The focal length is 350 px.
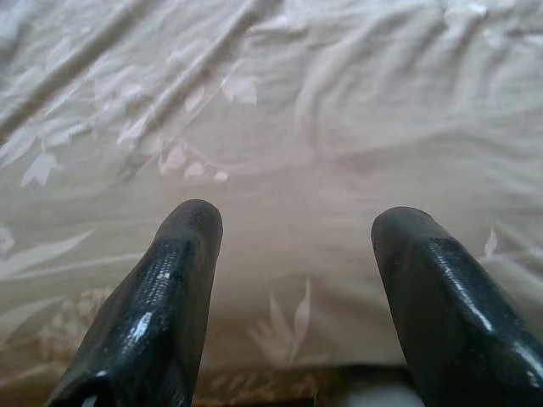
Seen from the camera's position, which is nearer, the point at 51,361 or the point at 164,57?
the point at 51,361

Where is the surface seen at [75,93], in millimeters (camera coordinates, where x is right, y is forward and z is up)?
(-180, 311, 99)

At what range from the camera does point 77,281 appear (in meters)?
0.243

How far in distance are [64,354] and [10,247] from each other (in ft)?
0.291

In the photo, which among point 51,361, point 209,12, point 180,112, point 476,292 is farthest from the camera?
point 209,12

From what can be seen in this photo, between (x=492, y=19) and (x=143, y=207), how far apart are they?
1.195ft

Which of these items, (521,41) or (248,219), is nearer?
(248,219)

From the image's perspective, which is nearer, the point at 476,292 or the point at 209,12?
the point at 476,292

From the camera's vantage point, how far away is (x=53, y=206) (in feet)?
0.868

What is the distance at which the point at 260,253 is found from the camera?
0.807 ft

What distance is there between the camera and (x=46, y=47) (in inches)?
13.29

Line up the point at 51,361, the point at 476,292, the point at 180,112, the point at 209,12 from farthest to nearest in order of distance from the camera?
1. the point at 209,12
2. the point at 180,112
3. the point at 51,361
4. the point at 476,292

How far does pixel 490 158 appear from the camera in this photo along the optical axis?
26.9cm

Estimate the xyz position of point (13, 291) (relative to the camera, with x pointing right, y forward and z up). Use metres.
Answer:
(-0.184, 0.242, -0.063)

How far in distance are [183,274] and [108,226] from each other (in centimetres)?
22.0

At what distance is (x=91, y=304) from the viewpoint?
0.784ft

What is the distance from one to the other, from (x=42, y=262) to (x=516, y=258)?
1.107 feet

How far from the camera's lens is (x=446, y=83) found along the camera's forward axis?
0.301m

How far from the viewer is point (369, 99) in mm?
298

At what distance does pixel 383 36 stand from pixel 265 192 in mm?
197

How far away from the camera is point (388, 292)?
0.308ft

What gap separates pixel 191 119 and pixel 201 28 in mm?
113

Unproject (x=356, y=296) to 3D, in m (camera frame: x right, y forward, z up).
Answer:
(0.058, 0.239, -0.066)
